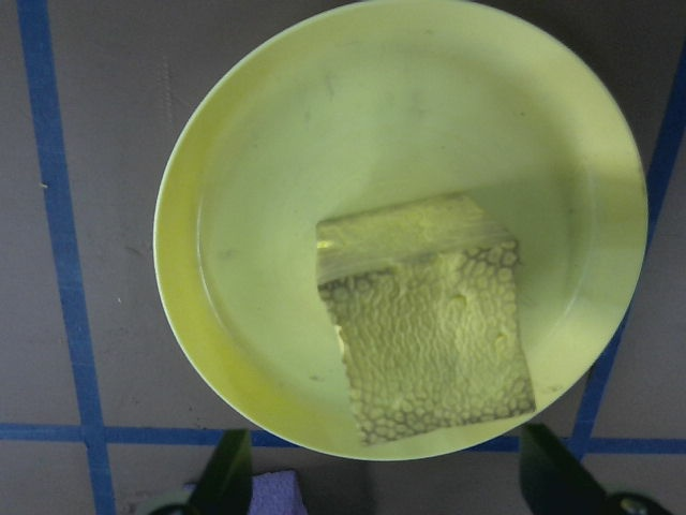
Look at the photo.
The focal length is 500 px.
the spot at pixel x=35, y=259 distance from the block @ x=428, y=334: 0.159 metres
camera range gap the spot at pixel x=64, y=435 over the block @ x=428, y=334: 0.081 metres
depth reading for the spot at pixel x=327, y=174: 0.189 metres
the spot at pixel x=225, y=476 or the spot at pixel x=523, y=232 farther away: the spot at pixel x=523, y=232
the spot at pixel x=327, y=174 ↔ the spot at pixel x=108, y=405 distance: 0.148 metres
